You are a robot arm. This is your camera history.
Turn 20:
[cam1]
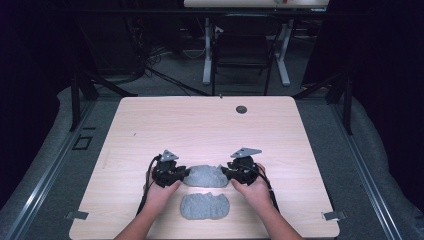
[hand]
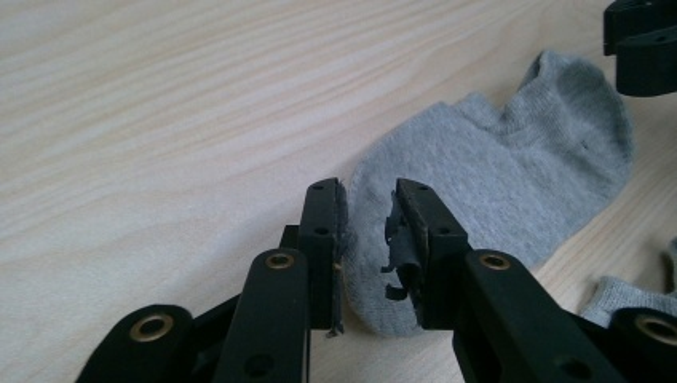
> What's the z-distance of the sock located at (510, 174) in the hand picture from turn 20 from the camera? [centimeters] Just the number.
15.8
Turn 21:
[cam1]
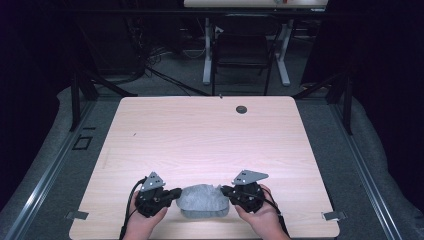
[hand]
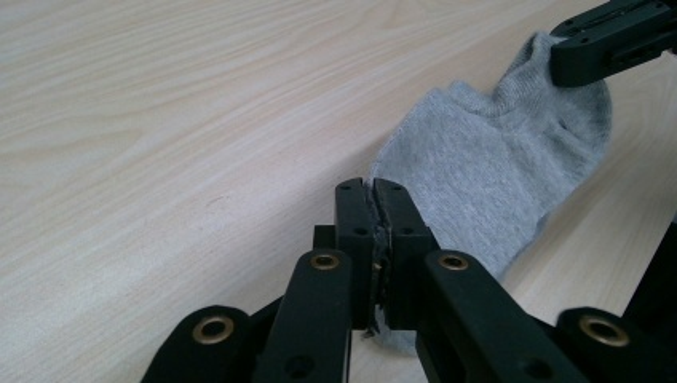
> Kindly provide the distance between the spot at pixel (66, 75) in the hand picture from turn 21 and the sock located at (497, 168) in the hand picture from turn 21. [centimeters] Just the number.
24.0
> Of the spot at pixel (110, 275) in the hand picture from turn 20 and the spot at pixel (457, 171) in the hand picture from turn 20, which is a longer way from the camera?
spot at pixel (457, 171) in the hand picture from turn 20
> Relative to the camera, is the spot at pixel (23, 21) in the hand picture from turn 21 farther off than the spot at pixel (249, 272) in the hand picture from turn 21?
Yes
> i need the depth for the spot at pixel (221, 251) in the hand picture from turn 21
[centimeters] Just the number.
16.1
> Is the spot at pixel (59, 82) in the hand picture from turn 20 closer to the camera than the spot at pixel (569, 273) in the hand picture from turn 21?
Yes
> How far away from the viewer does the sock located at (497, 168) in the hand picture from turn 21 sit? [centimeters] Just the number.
16.0
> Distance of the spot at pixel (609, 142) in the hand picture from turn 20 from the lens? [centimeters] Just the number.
17.2
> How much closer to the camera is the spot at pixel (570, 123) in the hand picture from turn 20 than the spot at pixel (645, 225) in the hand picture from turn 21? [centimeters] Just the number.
4.9
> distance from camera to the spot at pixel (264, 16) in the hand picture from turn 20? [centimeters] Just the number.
18.0
